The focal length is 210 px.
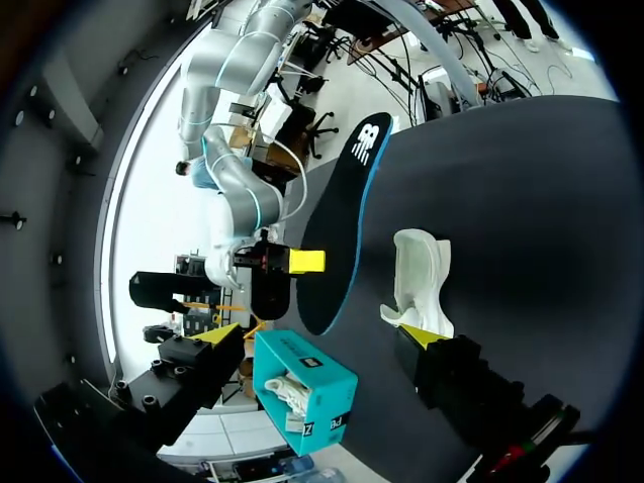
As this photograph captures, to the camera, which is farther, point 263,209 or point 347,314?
point 347,314

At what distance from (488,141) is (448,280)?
30.6 centimetres

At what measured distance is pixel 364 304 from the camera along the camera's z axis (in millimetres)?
536

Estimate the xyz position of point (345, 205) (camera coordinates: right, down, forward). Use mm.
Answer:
(23, -36, 213)

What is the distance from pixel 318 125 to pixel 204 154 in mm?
2152

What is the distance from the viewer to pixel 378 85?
1.74 m

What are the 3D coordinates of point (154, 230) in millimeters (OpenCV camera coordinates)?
(-2338, -165, 2305)

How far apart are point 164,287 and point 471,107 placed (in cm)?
267.7

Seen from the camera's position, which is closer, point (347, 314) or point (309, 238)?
point (309, 238)

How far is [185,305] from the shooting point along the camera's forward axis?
170.3 centimetres

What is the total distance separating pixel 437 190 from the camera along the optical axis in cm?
41.1

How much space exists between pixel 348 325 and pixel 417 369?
53.5cm

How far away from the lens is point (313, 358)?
0.58 meters

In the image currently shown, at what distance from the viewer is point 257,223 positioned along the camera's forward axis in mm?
451

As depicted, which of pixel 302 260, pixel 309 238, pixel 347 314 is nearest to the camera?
pixel 302 260

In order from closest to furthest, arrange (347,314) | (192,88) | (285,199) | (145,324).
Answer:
(192,88)
(347,314)
(285,199)
(145,324)

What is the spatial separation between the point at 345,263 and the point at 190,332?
2.91 metres

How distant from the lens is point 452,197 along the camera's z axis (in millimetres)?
379

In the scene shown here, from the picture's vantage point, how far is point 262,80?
11.76 inches

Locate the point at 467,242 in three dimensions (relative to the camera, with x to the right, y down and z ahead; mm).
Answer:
(279, -1, 341)

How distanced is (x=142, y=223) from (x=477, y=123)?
11.168ft

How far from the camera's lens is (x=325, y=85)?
2738 mm

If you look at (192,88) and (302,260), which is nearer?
(302,260)
